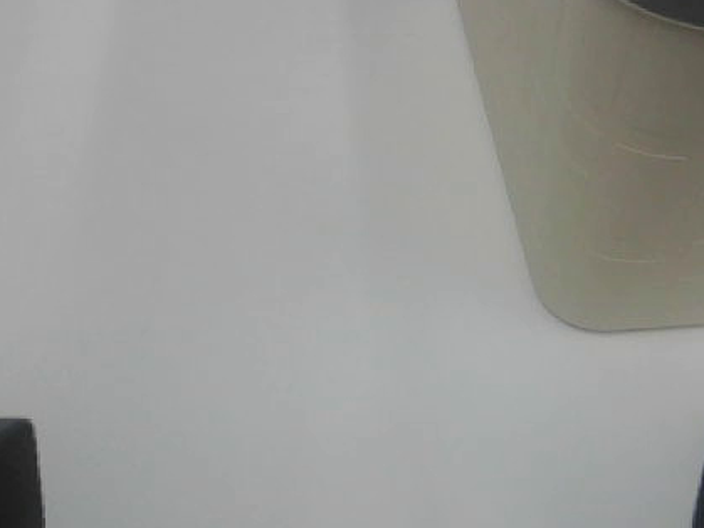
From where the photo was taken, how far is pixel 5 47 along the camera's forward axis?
57.8 centimetres

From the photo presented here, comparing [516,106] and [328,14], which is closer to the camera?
[516,106]

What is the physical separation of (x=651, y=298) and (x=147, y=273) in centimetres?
25.7

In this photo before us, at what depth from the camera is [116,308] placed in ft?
1.433

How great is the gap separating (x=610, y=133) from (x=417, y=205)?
17.9 centimetres

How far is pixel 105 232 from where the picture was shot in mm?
470

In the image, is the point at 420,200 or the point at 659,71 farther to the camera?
the point at 420,200

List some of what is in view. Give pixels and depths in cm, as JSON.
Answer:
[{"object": "beige bin", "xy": [672, 138], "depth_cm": 30.3}]

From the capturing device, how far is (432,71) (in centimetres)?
55.7

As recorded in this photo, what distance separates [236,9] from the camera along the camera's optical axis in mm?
604

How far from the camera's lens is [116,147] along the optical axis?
51.4 cm

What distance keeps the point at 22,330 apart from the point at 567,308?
27.3 cm

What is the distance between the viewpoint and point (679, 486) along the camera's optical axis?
1.215 feet

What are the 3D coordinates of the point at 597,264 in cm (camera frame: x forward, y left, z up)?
(37.5, -11.0, 0.0)

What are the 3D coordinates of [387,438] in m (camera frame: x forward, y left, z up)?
(0.388, -0.016, -0.080)

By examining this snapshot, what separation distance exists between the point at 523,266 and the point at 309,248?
11.6cm

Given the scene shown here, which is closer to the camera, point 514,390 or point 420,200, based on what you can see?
point 514,390

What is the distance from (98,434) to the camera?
0.392m
